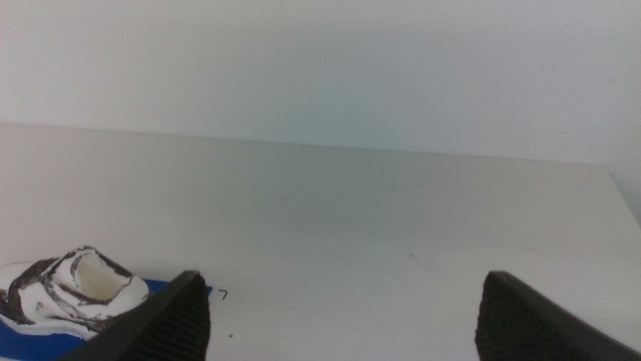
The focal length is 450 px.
Query: The shoe at 67,294 — how far ahead of the fingertips along the approach axis in cm?
Result: Roughly 18.7 cm.
Query: Which way is the shoe at 67,294, left or right of the gripper jaws?
Result: I'm going with left.
